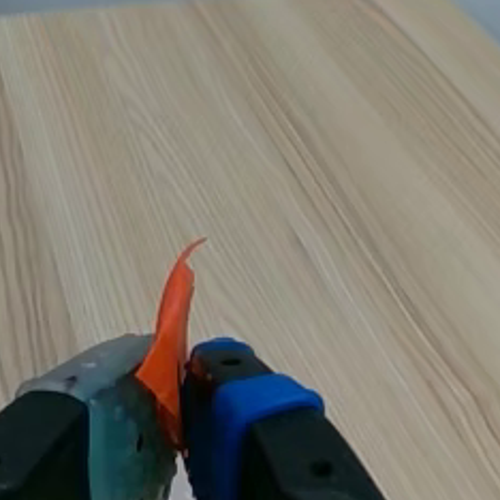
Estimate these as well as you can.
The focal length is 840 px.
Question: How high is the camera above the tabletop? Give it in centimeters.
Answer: 31.6 centimetres

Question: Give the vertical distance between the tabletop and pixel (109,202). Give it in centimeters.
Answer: 0.0 centimetres

